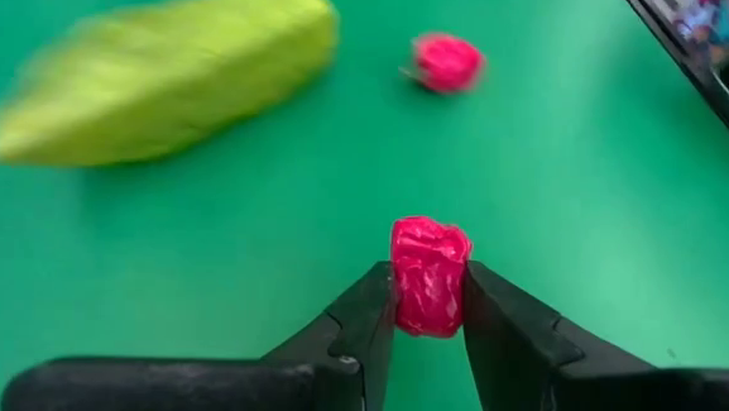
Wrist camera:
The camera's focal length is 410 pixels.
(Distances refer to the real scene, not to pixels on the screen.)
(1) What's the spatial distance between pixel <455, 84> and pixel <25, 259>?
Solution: 17.6 centimetres
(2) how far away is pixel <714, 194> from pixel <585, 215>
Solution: 8.2 centimetres
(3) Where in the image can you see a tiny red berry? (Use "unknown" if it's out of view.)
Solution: <430, 273>
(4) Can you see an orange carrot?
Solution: Nope
